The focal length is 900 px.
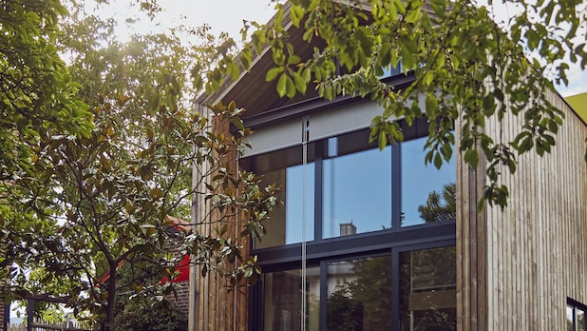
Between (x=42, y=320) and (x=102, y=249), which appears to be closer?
(x=102, y=249)

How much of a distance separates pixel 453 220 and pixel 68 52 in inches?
426

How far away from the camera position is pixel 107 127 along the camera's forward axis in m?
8.58

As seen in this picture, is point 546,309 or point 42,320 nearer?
point 546,309

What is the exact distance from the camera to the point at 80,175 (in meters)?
8.38

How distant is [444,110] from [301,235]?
245 inches

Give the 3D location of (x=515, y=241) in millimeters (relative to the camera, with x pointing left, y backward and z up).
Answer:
(-2494, -10215, -852)

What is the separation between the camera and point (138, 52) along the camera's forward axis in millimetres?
17982

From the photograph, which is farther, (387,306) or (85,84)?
(85,84)

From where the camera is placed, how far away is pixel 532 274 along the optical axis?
10638 millimetres

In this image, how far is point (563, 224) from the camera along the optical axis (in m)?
11.8

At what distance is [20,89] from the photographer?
784cm

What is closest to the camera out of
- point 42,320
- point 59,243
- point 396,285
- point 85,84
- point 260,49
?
point 260,49

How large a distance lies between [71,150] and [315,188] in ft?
14.0

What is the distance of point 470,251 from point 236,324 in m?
3.80

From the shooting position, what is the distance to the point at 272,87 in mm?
13056

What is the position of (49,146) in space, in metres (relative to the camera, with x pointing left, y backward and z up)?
(2.25, -8.26, 0.17)

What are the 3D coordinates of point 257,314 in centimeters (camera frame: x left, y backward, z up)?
(48, -1217, -202)

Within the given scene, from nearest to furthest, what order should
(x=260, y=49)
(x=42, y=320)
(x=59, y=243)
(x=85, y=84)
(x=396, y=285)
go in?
1. (x=260, y=49)
2. (x=59, y=243)
3. (x=396, y=285)
4. (x=85, y=84)
5. (x=42, y=320)

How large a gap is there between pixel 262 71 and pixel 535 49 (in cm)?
763

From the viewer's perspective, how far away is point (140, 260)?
8.96 meters

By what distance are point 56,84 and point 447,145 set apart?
3667 mm

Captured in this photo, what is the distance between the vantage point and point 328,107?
11.7 metres
